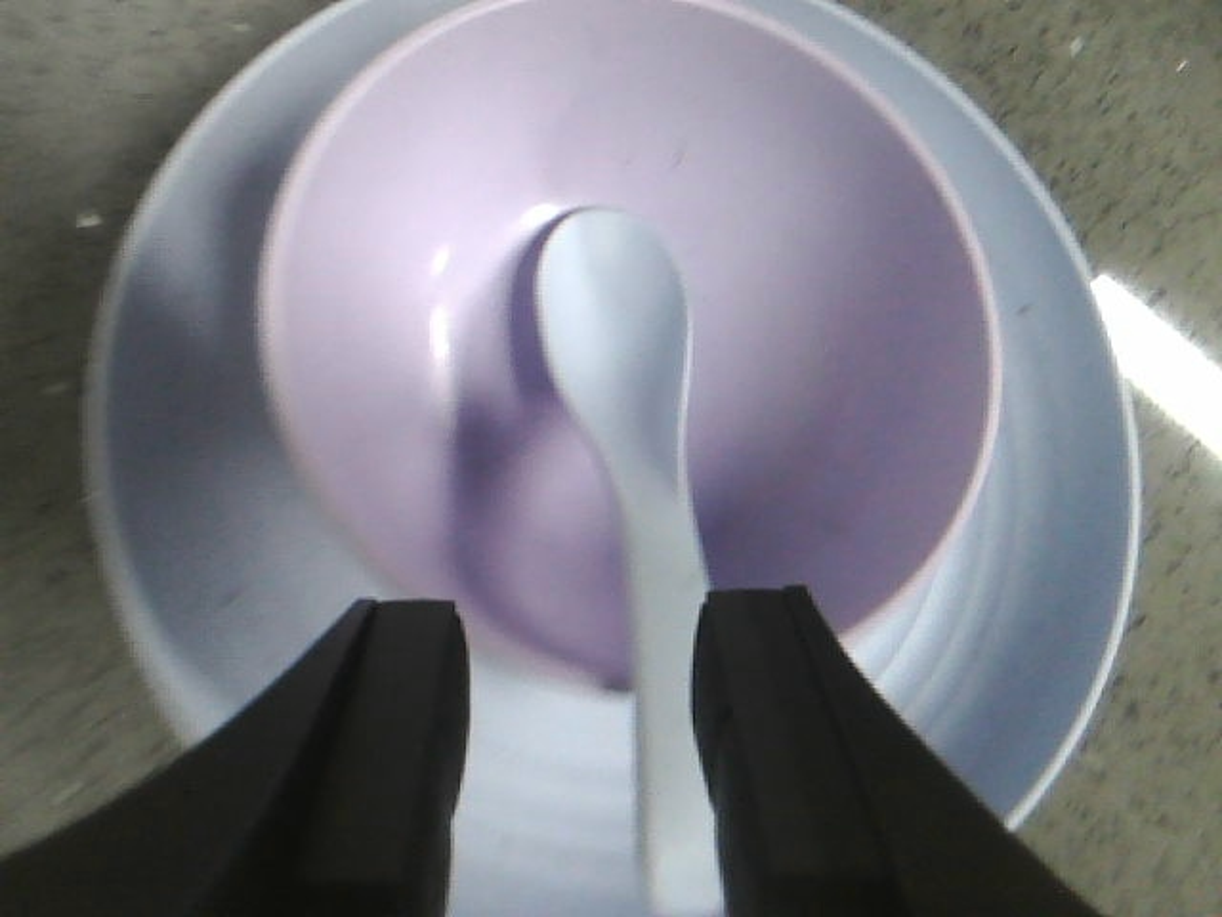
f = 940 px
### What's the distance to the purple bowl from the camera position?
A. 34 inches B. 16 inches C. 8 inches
C

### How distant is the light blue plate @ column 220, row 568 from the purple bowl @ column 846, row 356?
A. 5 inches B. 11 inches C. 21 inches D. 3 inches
A

